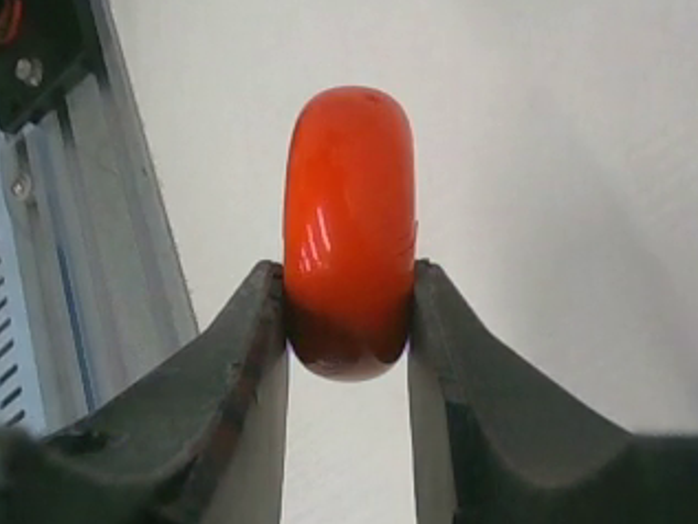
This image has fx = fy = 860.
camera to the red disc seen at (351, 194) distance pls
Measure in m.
0.125

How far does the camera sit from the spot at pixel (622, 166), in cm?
23.1

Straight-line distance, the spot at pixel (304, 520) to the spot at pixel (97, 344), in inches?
5.0

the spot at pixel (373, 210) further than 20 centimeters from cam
No

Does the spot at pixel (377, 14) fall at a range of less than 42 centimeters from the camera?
Yes

